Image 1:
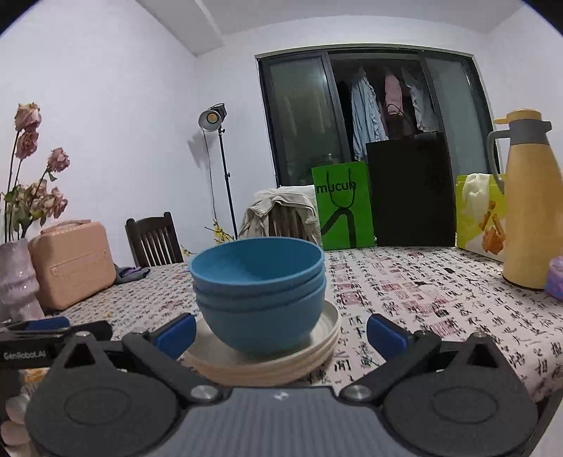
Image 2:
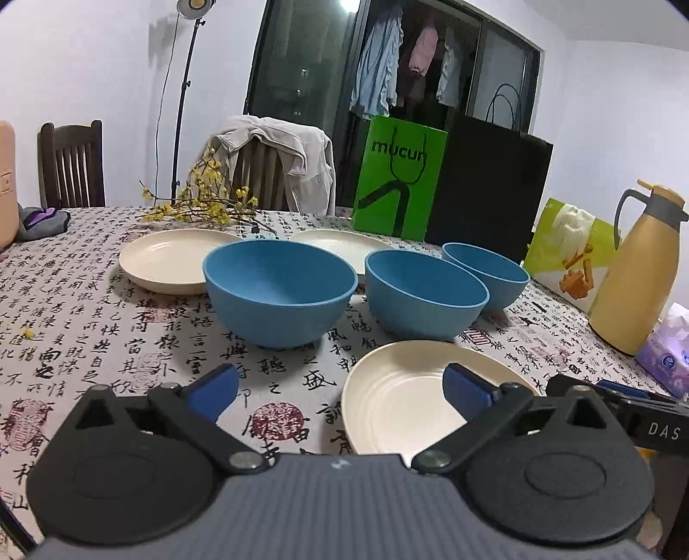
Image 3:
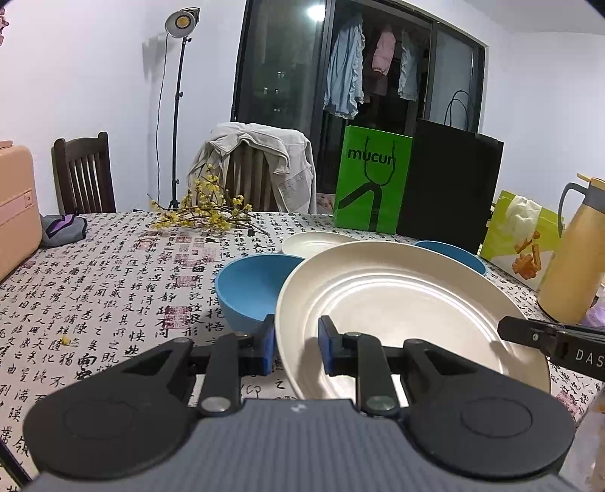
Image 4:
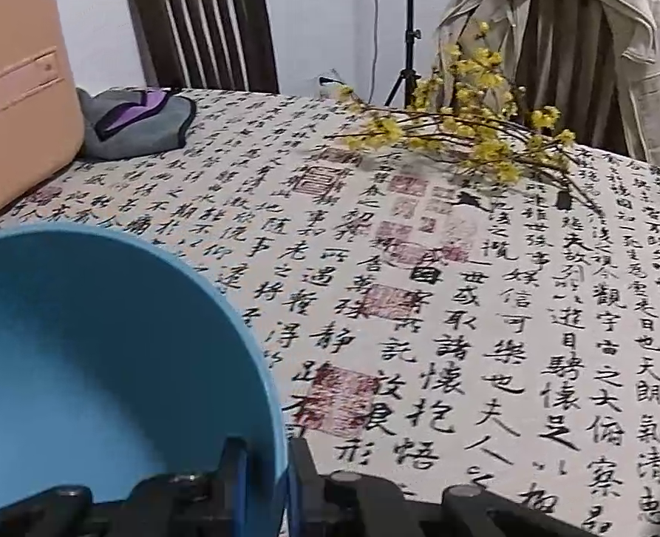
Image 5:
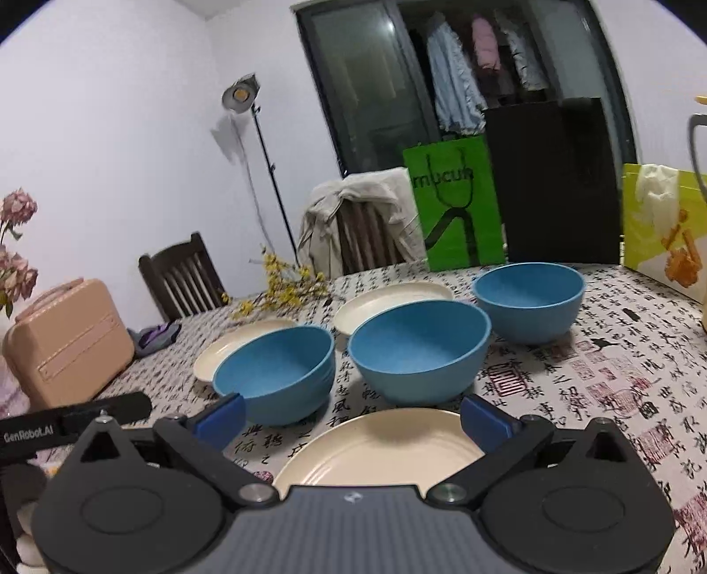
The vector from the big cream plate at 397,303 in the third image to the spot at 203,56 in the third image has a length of 1.99 metres.
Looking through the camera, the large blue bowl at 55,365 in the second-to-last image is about 0.17 metres away.
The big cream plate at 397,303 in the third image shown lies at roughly 0.20 metres from the camera.
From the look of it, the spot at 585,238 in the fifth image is 0.52 metres from the camera.
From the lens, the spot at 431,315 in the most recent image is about 0.40 metres away.
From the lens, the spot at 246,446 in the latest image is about 0.35 metres away.
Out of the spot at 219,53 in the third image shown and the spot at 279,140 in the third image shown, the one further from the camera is the spot at 219,53 in the third image shown.
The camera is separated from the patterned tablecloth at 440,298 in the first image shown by 0.37 metres.
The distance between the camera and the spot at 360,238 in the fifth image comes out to 1.43 metres.
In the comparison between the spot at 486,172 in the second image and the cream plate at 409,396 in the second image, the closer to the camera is the cream plate at 409,396 in the second image.
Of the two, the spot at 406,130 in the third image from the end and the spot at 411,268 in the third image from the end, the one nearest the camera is the spot at 411,268 in the third image from the end.
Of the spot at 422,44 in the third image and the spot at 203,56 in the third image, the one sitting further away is the spot at 422,44 in the third image.
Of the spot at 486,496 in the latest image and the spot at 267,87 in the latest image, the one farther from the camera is the spot at 267,87 in the latest image.
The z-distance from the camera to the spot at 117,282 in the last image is 0.86 metres.
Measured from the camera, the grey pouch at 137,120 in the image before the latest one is 0.63 metres away.
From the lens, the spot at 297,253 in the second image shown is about 0.37 metres away.
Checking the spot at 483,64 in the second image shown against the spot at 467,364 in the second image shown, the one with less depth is the spot at 467,364 in the second image shown.
